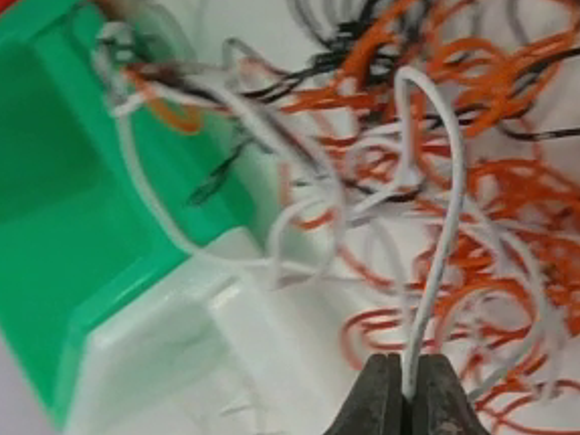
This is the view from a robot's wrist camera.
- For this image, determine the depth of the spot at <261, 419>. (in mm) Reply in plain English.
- The distance between the lens and the spot at <261, 419> is 431 mm.
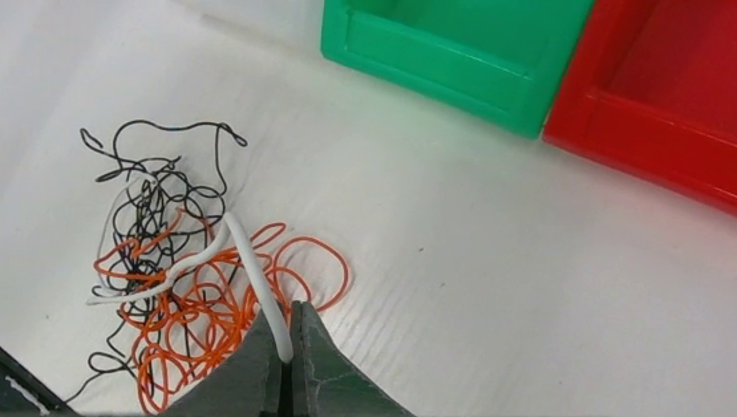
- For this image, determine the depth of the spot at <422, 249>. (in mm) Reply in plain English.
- The distance between the lens and the spot at <422, 249> is 293 mm.
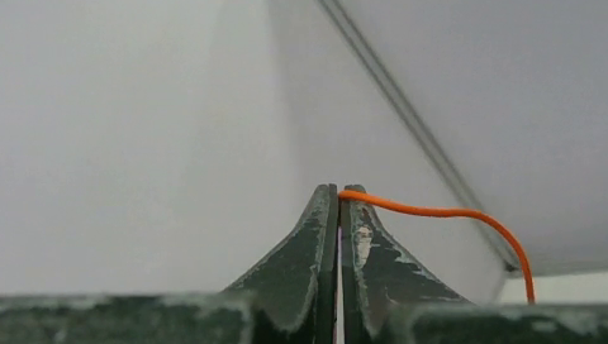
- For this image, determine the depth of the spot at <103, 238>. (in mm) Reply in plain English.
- The distance between the lens and the spot at <103, 238> is 719 mm.
